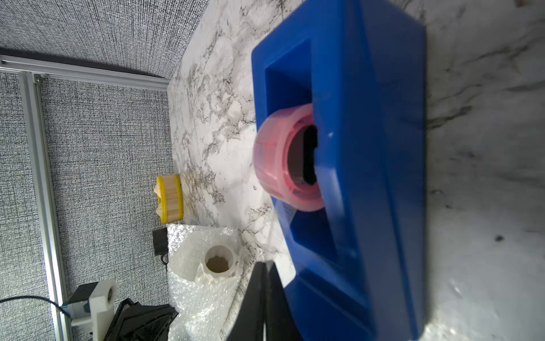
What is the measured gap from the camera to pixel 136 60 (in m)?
0.643

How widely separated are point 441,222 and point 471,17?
0.277 ft

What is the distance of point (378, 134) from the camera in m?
0.072

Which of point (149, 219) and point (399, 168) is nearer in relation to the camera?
point (399, 168)

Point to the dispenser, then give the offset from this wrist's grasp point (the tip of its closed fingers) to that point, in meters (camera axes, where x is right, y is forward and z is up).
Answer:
[368,147], offset (0.037, -0.026, 0.057)

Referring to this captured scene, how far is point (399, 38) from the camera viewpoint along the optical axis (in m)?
0.076

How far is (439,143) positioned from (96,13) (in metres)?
0.658

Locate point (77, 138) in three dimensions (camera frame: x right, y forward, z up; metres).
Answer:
(-0.667, 0.674, 0.088)

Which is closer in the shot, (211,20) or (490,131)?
(490,131)

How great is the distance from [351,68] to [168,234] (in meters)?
0.295

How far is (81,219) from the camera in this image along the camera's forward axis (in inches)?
27.41

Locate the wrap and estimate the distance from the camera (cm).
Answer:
(189, 265), 26.0 cm

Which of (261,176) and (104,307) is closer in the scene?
(261,176)

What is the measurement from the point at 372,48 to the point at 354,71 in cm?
1.3

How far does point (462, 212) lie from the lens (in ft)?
0.284

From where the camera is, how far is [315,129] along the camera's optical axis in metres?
0.073

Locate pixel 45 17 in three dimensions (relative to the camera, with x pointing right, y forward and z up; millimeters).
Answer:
(-514, 442, 322)

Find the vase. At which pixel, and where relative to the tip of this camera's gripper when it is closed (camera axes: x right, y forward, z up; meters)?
(220, 261), offset (-0.066, 0.180, -0.078)

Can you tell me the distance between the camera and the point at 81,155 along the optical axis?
68.2 centimetres

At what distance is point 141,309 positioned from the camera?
0.319 meters

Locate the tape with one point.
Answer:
(283, 159)
